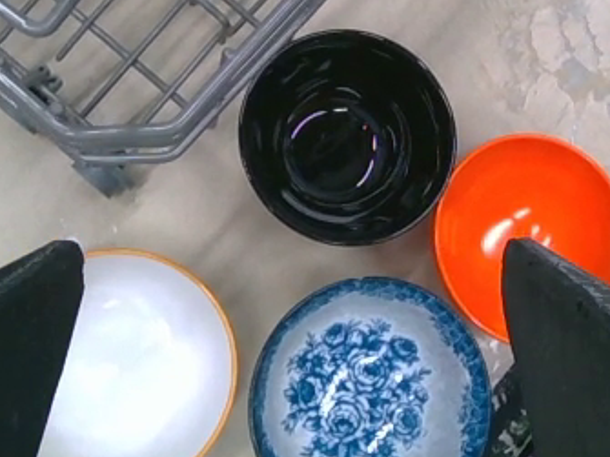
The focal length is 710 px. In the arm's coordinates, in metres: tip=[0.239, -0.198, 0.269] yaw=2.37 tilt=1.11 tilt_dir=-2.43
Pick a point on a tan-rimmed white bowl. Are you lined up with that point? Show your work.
Tan-rimmed white bowl: at (144, 396)
Going straight down, the gripper lands at: (231, 305)
Error right in the image: about -0.042 m
Error up in the image: about -0.045 m
Image right, in the arm's axes = (cos(yaw), sin(yaw)) = (cos(2.37), sin(2.37)) = (-0.717, 0.697)
Image up, in the arm's axes = (-sin(yaw), cos(yaw)) = (-0.697, -0.717)
Move = error right * image right + error up * image up = -0.042 * (-0.717, 0.697) + (-0.045) * (-0.697, -0.717) = (0.061, 0.003) m
New position = tip + move = (0.239, -0.198) + (0.061, 0.003) = (0.300, -0.195) m
Length of the move = sqrt(0.061^2 + 0.003^2) = 0.061 m
Lined up (within 0.02 m)? 0.061 >= 0.02, so no
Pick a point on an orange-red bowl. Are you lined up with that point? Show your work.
Orange-red bowl: at (532, 186)
Going straight down, the gripper lands at: (231, 305)
Error right in the image: about 0.164 m
Error up in the image: about 0.064 m
Image right, in the arm's axes = (cos(yaw), sin(yaw)) = (cos(2.37), sin(2.37)) = (-0.717, 0.697)
Image up, in the arm's axes = (-sin(yaw), cos(yaw)) = (-0.697, -0.717)
Move = error right * image right + error up * image up = 0.164 * (-0.717, 0.697) + 0.064 * (-0.697, -0.717) = (-0.162, 0.068) m
New position = tip + move = (0.239, -0.198) + (-0.162, 0.068) = (0.077, -0.130) m
Length of the move = sqrt((-0.162)^2 + 0.068^2) = 0.176 m
Lined up (within 0.02 m)? 0.176 >= 0.02, so no
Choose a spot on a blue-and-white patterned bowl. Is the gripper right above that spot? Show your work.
Blue-and-white patterned bowl: at (370, 390)
Going straight down, the gripper lands at: (231, 305)
Error right in the image: about 0.076 m
Error up in the image: about -0.045 m
Image right, in the arm's axes = (cos(yaw), sin(yaw)) = (cos(2.37), sin(2.37)) = (-0.717, 0.697)
Image up, in the arm's axes = (-sin(yaw), cos(yaw)) = (-0.697, -0.717)
Move = error right * image right + error up * image up = 0.076 * (-0.717, 0.697) + (-0.045) * (-0.697, -0.717) = (-0.023, 0.085) m
New position = tip + move = (0.239, -0.198) + (-0.023, 0.085) = (0.216, -0.113) m
Length of the move = sqrt((-0.023)^2 + 0.085^2) = 0.088 m
Lined up (within 0.02 m)? 0.088 >= 0.02, so no
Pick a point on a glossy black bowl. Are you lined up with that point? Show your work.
Glossy black bowl: at (346, 121)
Going straight down, the gripper lands at: (231, 305)
Error right in the image: about 0.061 m
Error up in the image: about 0.102 m
Image right, in the arm's axes = (cos(yaw), sin(yaw)) = (cos(2.37), sin(2.37)) = (-0.717, 0.697)
Image up, in the arm's axes = (-sin(yaw), cos(yaw)) = (-0.697, -0.717)
Move = error right * image right + error up * image up = 0.061 * (-0.717, 0.697) + 0.102 * (-0.697, -0.717) = (-0.115, -0.031) m
New position = tip + move = (0.239, -0.198) + (-0.115, -0.031) = (0.124, -0.229) m
Length of the move = sqrt((-0.115)^2 + (-0.031)^2) = 0.119 m
Lined up (within 0.02 m)? 0.119 >= 0.02, so no
